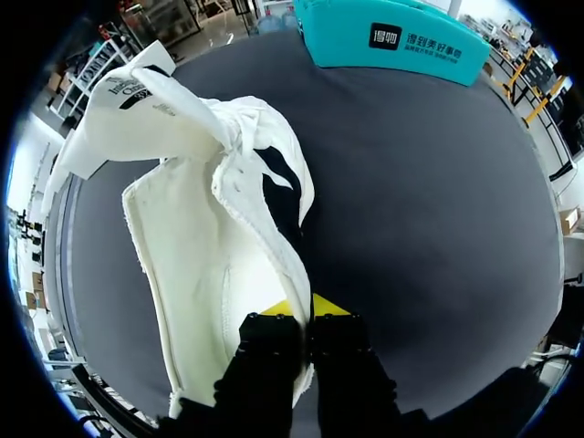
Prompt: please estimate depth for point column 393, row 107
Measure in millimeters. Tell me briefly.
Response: Point column 393, row 107 appears at a camera distance of 231mm.

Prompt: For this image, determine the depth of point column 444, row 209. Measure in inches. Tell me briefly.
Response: The distance from the camera to point column 444, row 209 is 7.6in.

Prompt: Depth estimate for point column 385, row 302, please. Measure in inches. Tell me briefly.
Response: In this image, the depth of point column 385, row 302 is roughly 7.0in.

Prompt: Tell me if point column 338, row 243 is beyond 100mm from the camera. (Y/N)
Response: Y.

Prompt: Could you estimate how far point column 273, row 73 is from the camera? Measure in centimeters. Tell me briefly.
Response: The range from the camera to point column 273, row 73 is 26.7cm.

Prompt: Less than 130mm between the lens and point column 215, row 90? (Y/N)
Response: N.

